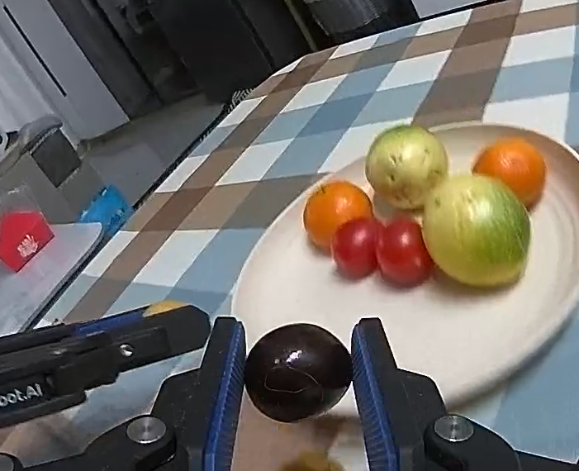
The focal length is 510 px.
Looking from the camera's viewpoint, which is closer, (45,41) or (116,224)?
(116,224)

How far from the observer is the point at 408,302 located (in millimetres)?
247

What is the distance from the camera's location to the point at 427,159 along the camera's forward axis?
271mm

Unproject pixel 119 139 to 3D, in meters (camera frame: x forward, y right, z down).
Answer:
(3.243, -1.148, -0.639)

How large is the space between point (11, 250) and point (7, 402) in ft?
3.130

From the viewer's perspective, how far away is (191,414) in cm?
9.1

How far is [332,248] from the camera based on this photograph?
0.282 meters

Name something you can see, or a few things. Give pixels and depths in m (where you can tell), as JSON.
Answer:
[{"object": "cream plate", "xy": [546, 326]}, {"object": "dark purple round fruit", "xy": [296, 371], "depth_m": 0.124}]

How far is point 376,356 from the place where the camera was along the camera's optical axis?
10.9cm

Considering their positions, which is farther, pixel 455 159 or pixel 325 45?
pixel 325 45

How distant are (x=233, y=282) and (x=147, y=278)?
10.8 centimetres

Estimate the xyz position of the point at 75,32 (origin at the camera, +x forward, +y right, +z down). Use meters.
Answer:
(2.735, -1.319, -1.228)

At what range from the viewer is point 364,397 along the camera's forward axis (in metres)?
0.105

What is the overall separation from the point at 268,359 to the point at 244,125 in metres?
0.504

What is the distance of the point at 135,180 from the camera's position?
2.399 m

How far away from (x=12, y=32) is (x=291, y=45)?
6.949ft

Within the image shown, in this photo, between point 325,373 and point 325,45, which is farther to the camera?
point 325,45

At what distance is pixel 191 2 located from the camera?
2.118m
